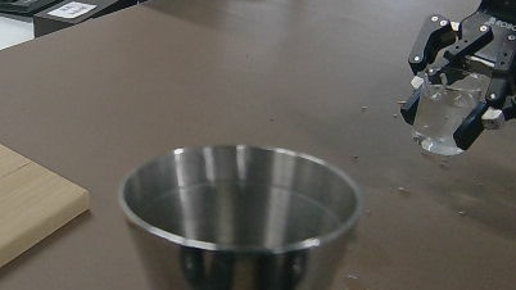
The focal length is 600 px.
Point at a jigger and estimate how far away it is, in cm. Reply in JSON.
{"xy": [240, 227], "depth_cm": 22.3}
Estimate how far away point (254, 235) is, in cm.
22.1
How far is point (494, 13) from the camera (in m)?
0.51
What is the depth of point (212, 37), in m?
0.83
